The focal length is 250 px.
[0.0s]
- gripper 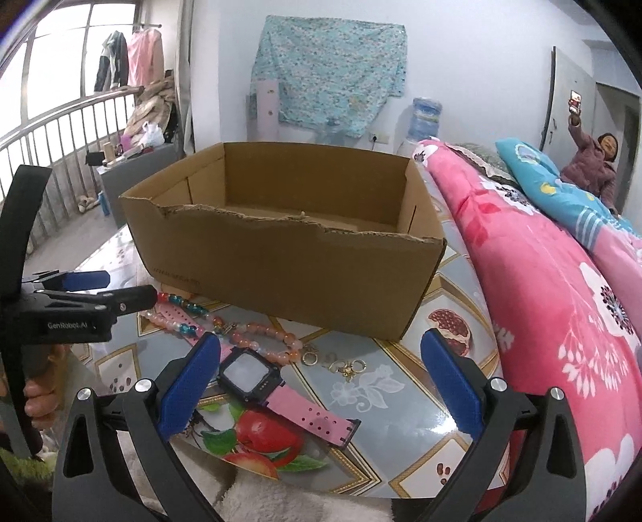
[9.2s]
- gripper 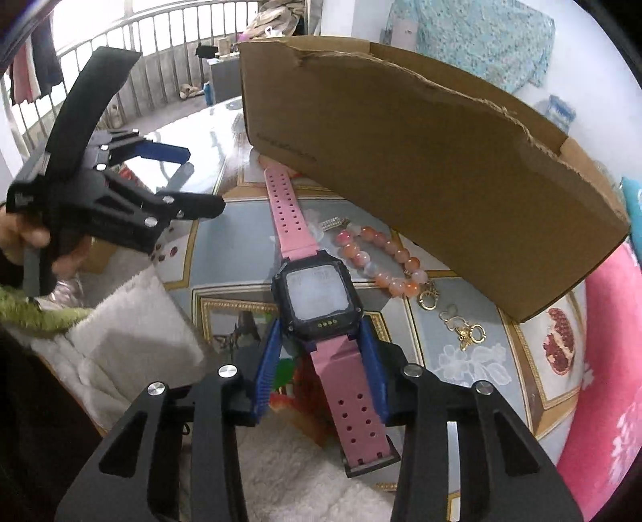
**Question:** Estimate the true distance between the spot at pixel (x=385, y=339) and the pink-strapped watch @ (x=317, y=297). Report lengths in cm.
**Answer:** 4 centimetres

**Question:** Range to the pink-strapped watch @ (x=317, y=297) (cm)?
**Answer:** 13 centimetres

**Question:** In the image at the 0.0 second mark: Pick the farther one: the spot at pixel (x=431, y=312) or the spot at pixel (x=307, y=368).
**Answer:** The spot at pixel (x=431, y=312)

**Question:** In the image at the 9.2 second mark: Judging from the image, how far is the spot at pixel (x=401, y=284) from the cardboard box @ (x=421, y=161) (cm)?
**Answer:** 7 centimetres

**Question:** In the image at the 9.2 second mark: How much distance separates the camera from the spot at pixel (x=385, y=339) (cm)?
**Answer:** 13 centimetres

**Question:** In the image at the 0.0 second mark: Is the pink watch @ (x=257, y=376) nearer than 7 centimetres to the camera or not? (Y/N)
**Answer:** N

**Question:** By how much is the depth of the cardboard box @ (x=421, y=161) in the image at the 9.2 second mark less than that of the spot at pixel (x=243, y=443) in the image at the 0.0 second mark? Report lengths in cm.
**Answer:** 2 centimetres

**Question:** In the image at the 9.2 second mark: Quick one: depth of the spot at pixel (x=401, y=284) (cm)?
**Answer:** 15 centimetres

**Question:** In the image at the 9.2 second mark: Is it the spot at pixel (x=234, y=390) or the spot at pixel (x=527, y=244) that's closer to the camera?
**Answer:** The spot at pixel (x=234, y=390)

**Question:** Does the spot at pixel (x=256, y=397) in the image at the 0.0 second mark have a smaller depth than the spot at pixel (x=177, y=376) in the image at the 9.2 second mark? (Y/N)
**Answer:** N

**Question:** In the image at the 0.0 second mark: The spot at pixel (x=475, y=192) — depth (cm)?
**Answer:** 45 centimetres

